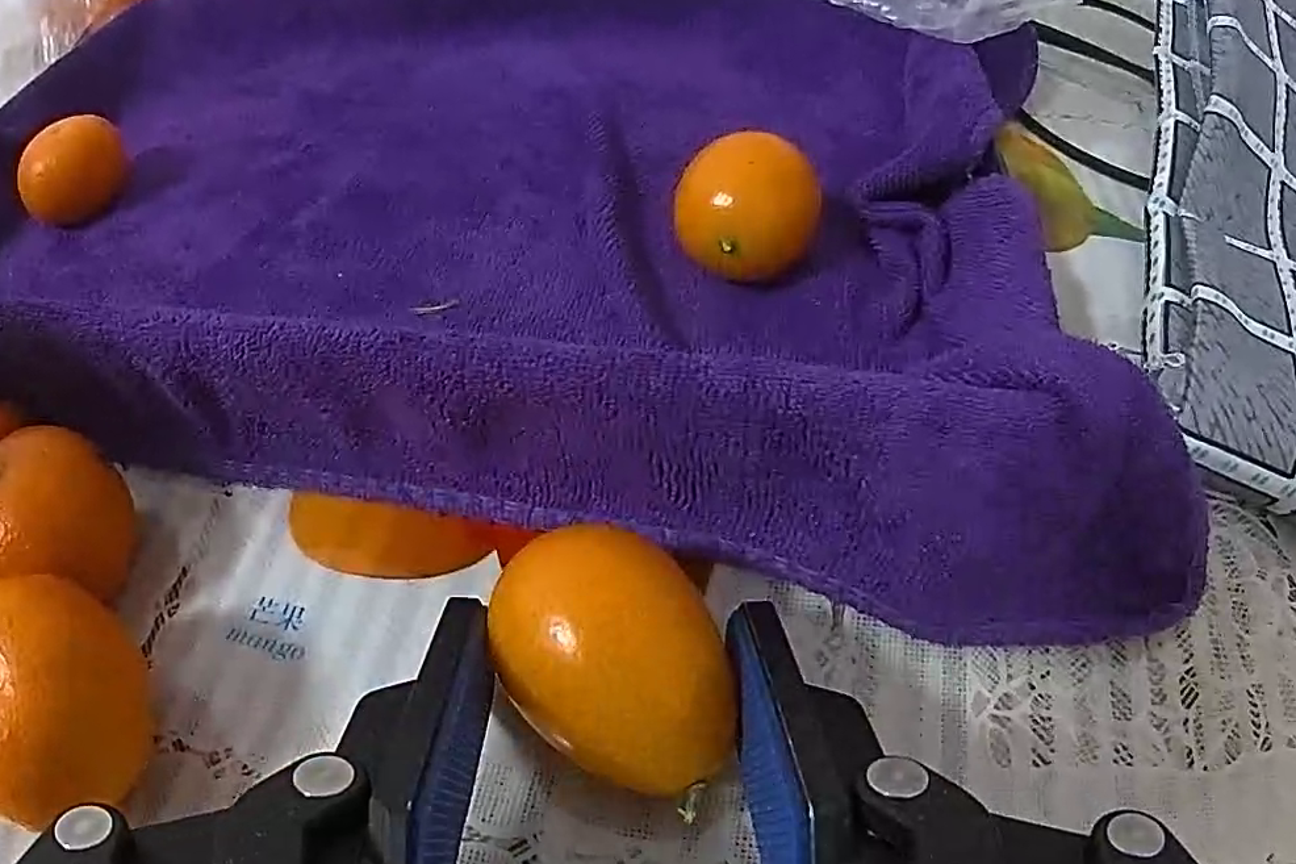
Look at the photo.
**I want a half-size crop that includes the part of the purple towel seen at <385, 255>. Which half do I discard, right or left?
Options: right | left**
right

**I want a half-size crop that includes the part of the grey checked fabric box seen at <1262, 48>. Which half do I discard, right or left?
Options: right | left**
left

